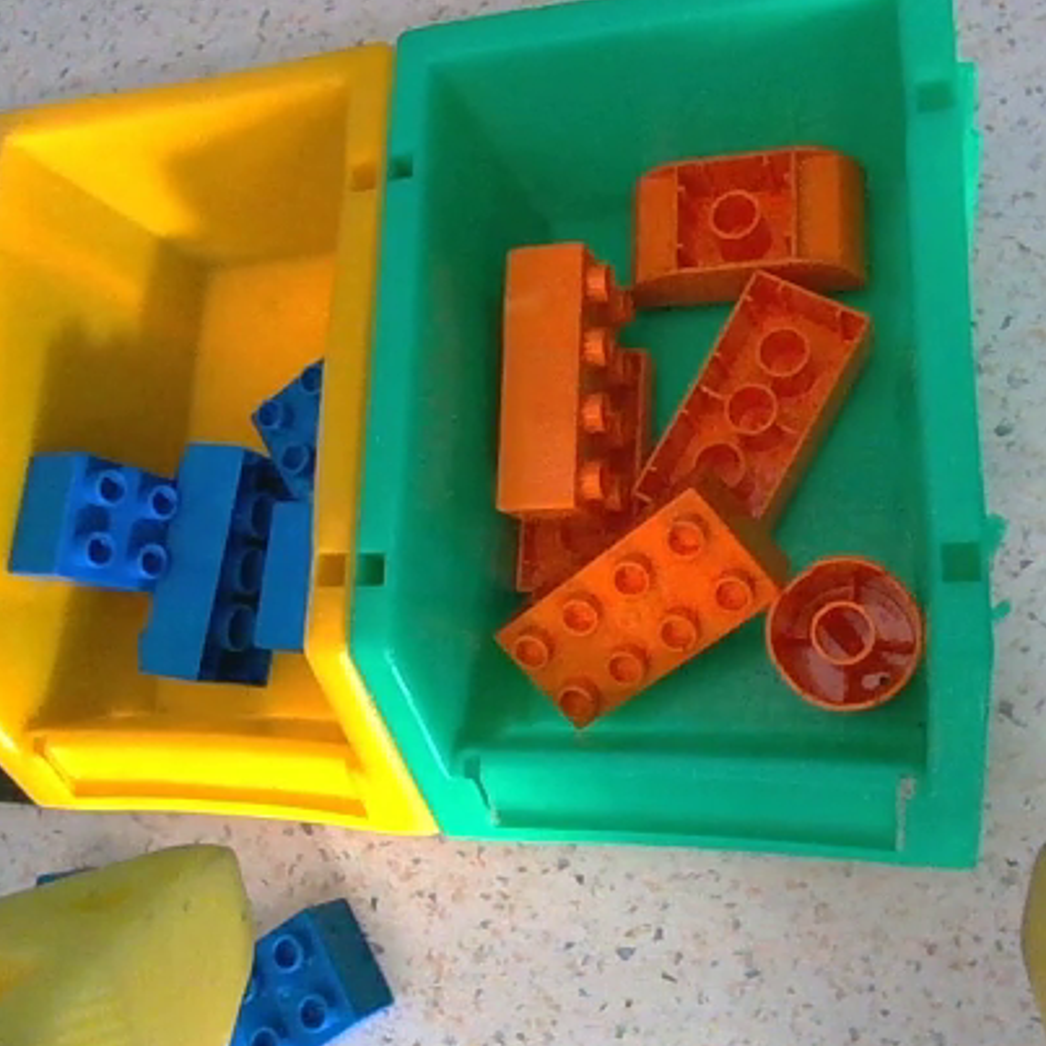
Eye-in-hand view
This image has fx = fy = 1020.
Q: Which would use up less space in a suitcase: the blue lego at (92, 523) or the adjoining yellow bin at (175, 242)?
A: the blue lego
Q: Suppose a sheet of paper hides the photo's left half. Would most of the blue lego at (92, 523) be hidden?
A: yes
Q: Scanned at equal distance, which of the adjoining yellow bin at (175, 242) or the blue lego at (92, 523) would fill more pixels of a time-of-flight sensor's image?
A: the adjoining yellow bin
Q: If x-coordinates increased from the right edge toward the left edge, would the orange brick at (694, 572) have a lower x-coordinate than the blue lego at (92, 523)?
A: yes
